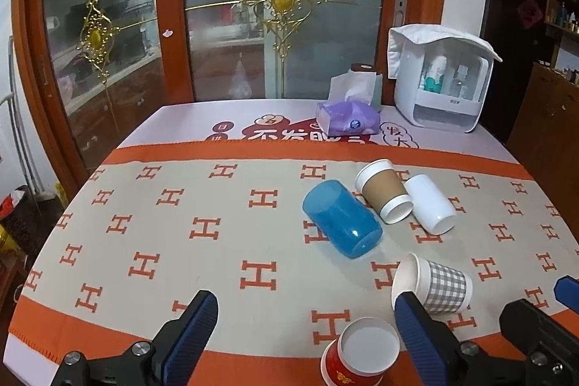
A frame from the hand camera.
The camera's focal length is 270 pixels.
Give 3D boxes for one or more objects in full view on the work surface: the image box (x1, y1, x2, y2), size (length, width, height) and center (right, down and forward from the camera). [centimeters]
blue plastic cup: [302, 180, 383, 258]; [10.9, 5.4, 6.2]; [6.9, 4.3, 36.6] cm

